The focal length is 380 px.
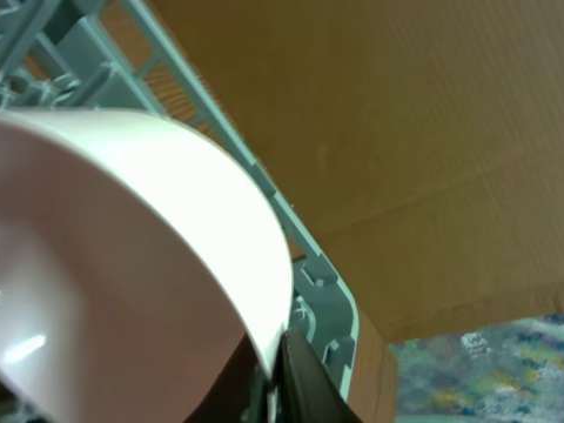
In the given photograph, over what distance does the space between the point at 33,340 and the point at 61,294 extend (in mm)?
18

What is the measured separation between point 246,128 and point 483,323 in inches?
16.16

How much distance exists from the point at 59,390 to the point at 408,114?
39.9 centimetres

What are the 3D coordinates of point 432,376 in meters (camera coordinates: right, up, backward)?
(0.237, -0.259, -0.602)

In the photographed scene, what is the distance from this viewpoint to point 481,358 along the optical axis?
0.558 meters

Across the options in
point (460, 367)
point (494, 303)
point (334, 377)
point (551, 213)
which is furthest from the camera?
point (460, 367)

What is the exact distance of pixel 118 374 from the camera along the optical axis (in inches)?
5.68

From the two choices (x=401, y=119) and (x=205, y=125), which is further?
(x=401, y=119)

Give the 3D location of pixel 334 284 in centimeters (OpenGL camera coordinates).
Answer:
(4.5, -6.4, -33.3)

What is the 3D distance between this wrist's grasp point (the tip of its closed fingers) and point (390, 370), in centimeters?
53.1

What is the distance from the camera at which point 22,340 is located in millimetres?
136

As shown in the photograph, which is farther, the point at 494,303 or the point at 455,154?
the point at 494,303

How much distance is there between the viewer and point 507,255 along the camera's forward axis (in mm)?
462

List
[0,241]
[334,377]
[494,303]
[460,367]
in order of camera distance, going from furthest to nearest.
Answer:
[460,367]
[494,303]
[334,377]
[0,241]

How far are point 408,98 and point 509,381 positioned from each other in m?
0.443

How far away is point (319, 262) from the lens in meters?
0.328

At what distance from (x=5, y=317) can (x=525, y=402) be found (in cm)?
67.8

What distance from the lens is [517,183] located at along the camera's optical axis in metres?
0.421

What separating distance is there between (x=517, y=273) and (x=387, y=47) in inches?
12.27

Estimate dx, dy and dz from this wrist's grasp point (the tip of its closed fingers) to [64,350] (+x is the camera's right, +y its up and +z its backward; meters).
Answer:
(-0.080, -0.019, -0.047)

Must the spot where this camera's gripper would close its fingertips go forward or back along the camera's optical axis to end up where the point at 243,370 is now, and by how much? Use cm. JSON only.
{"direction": "back", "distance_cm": 2.5}

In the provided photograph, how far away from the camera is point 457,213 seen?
0.456 metres

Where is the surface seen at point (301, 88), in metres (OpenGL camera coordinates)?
(0.022, 0.143, -0.444)

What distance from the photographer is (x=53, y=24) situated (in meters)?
0.272

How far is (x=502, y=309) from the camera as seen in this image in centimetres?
49.8

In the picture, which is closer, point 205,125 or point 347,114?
point 205,125

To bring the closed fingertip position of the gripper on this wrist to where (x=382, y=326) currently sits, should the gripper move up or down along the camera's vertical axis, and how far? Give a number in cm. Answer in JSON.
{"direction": "down", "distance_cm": 13.6}
